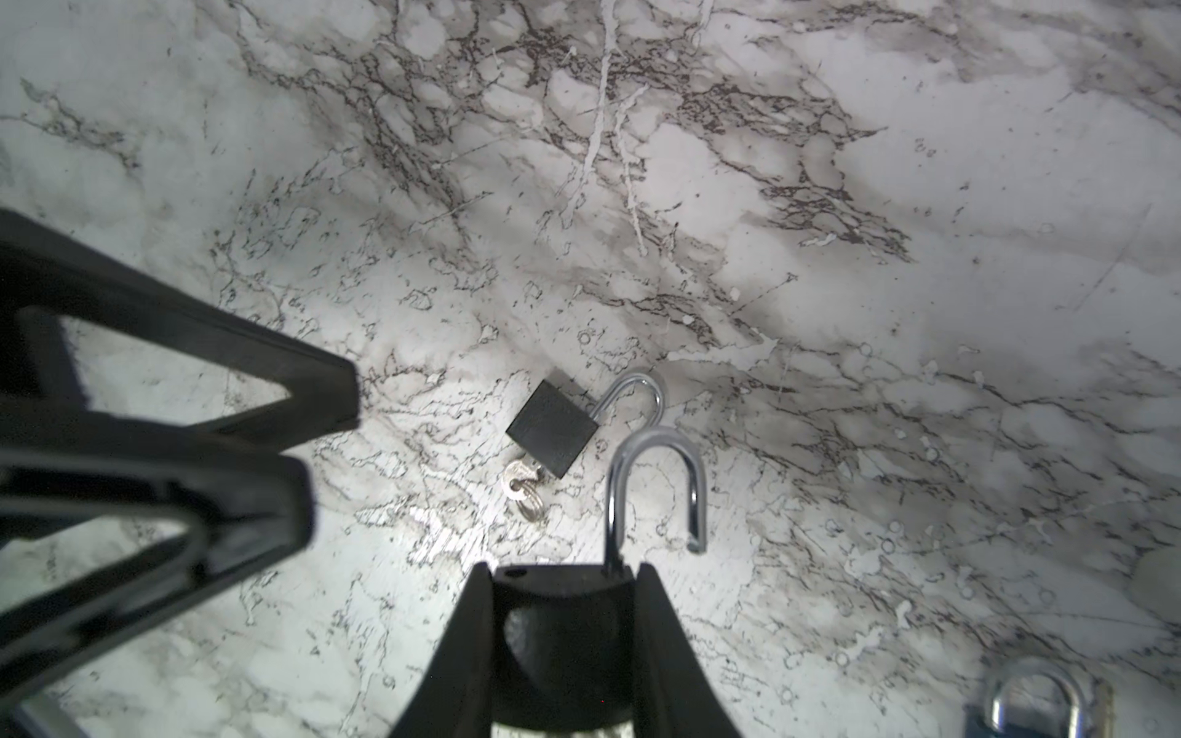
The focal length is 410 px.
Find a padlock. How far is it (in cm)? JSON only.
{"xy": [551, 428], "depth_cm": 17.9}
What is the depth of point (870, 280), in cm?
18.2
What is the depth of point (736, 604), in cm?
17.5
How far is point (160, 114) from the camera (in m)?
0.229
